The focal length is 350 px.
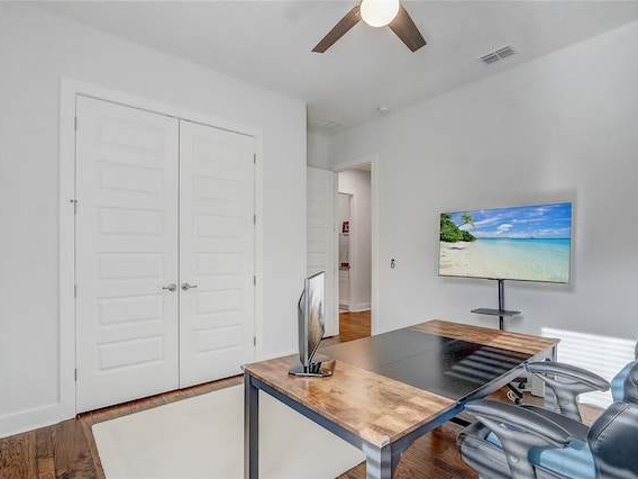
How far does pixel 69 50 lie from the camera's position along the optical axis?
2617mm

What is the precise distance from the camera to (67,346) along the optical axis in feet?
8.45

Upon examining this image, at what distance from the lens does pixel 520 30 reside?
273cm

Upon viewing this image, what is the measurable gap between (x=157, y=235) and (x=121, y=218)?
1.01 ft

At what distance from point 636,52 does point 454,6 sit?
146 cm

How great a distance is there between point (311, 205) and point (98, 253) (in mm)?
2760

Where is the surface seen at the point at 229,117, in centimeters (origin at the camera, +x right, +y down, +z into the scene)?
(-89, -122, 349)

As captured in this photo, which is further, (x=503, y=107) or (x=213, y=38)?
(x=503, y=107)

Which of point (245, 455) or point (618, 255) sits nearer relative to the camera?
point (245, 455)

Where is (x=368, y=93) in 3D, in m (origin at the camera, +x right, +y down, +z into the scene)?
(0.55, -1.59, 3.84)

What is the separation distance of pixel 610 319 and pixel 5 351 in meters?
4.37

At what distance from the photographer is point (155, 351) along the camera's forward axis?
2.99m

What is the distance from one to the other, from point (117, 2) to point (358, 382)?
114 inches

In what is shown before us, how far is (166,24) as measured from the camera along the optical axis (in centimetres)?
266

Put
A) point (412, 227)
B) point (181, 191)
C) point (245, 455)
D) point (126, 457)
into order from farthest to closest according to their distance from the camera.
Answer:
point (412, 227), point (181, 191), point (126, 457), point (245, 455)

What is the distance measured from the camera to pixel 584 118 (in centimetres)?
287

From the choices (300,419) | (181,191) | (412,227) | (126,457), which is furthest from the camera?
(412,227)

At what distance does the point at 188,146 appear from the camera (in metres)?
3.20

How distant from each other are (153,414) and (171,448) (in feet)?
1.79

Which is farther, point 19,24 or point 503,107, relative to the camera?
point 503,107

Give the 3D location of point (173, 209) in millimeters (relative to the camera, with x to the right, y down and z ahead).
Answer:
(-1290, -264, 3097)

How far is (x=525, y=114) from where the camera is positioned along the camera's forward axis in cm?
322

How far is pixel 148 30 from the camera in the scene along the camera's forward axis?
2743mm
